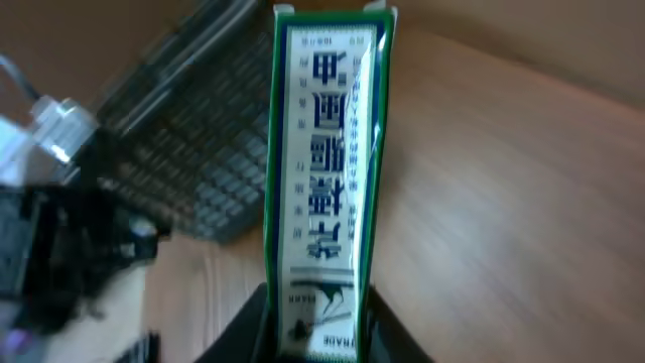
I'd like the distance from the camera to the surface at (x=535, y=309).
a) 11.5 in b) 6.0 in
a
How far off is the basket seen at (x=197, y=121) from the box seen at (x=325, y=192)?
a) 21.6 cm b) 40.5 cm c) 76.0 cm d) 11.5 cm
b
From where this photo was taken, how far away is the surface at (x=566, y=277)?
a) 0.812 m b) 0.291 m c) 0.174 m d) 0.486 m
b
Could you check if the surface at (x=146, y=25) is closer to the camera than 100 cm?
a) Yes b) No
a
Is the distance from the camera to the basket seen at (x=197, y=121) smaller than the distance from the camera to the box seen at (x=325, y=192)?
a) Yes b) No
b
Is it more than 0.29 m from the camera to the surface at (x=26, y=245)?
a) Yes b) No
b
